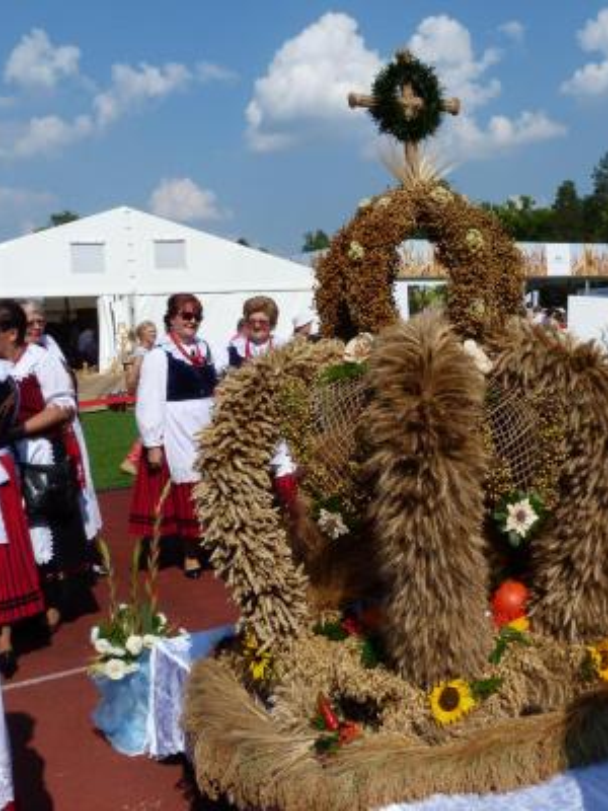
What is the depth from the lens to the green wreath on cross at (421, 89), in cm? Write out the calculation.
Edge pixels: (408, 51), (408, 142)
Real size parallel to the image plane ≈ 33.8 cm
Size in pixels = 142 - 51 = 91 px
Focal length ≈ 930 px
Distance = focal length · real size / size in pixels = 930 · 33.8 / 91 = 345.4 cm
